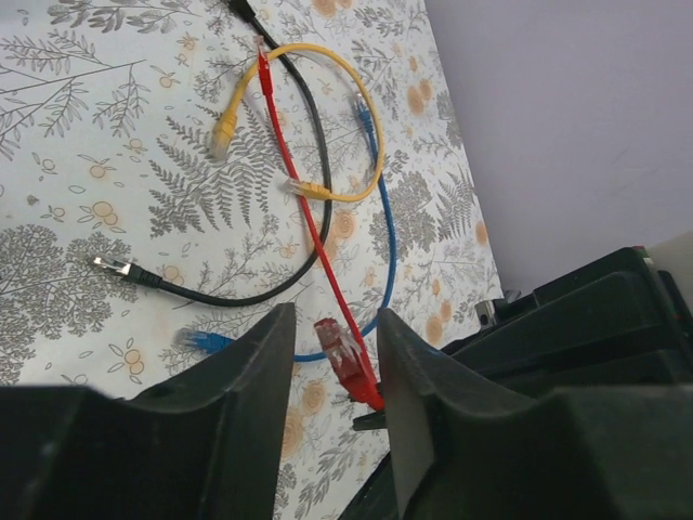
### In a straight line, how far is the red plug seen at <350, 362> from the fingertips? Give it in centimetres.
1.7 cm.

